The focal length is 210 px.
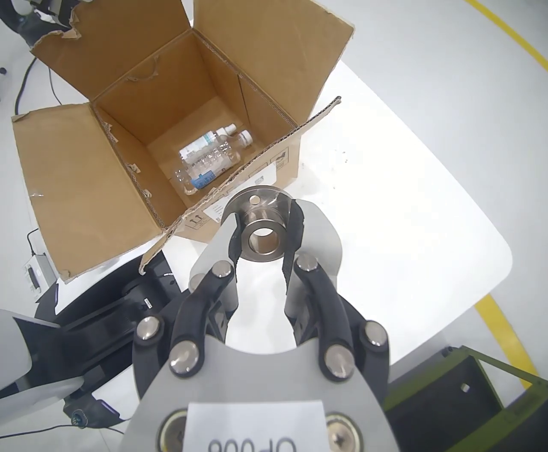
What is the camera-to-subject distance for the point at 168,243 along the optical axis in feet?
1.447

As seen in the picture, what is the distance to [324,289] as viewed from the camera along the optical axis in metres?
0.076

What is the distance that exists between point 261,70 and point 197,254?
350 millimetres

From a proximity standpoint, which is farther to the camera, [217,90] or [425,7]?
[425,7]

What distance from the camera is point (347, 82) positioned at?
48.3cm

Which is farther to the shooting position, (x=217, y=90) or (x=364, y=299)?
(x=217, y=90)

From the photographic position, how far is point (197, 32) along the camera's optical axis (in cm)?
35.6

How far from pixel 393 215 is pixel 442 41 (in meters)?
1.681

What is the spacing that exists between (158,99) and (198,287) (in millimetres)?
486

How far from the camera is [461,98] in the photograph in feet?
3.573

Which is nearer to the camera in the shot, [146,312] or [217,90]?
[217,90]

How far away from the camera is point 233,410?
0.152 ft

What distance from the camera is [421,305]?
0.355 m

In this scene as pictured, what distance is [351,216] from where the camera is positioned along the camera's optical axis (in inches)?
16.12

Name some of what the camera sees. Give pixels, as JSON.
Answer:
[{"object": "metal bushing", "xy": [263, 233]}]

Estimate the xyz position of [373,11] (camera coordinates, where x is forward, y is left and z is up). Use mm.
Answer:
(1309, -767, 1448)

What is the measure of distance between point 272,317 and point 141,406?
37.1 cm

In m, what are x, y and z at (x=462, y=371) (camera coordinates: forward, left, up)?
(0.698, -0.765, -0.596)
